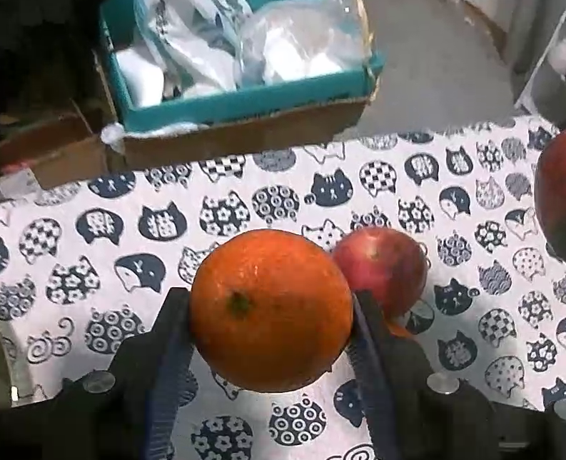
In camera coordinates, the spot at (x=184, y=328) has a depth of one hundred four millimetres.
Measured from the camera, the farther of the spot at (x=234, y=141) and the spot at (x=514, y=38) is the spot at (x=514, y=38).
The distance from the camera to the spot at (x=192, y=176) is three hundred sixty-two millimetres.
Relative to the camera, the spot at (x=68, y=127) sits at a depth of six hundred seventy-nine millimetres.
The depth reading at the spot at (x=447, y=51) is one thousand three hundred sixty-three millimetres.
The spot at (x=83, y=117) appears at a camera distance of six hundred seventy-one millimetres.
